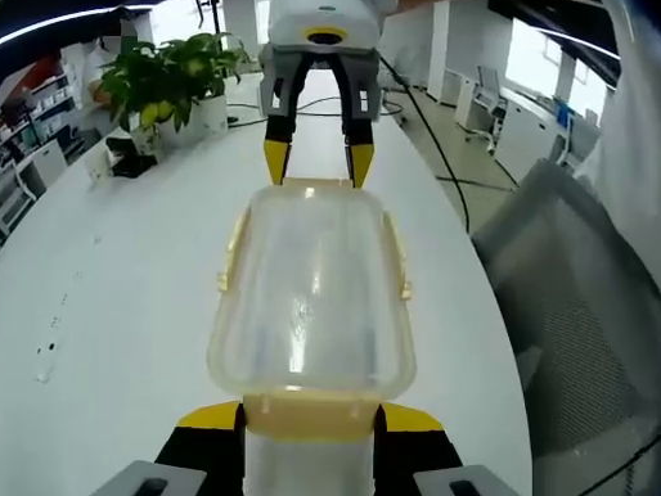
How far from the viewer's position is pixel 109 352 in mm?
215

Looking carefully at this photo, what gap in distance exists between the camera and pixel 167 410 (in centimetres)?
18.4

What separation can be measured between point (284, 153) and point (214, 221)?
20.9 centimetres

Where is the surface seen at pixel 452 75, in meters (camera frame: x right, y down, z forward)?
(1.912, -2.732, 3.292)

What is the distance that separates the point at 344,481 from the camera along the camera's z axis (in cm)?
15.6

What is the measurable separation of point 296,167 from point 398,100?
151.11 inches

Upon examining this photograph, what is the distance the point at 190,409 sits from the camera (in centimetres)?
19.0

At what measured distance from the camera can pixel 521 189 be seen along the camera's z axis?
0.938 feet

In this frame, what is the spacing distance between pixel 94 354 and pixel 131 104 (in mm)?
521

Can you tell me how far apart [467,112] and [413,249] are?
11.258ft

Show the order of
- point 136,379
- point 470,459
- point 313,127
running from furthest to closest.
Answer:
1. point 313,127
2. point 136,379
3. point 470,459

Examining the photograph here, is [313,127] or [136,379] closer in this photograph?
[136,379]

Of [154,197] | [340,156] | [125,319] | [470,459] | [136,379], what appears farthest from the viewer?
[340,156]

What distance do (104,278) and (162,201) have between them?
0.590ft

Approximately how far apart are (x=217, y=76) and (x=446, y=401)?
29.50 inches

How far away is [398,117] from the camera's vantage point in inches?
118.26

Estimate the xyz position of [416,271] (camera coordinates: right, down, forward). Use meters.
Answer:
(0.103, 0.027, 0.317)

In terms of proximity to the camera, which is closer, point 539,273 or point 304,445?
point 304,445

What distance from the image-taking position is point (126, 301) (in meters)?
0.266

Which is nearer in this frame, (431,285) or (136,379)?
(136,379)

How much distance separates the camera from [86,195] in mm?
463

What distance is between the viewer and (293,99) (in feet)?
0.653

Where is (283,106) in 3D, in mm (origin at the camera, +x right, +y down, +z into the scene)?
(-36, -117, 198)
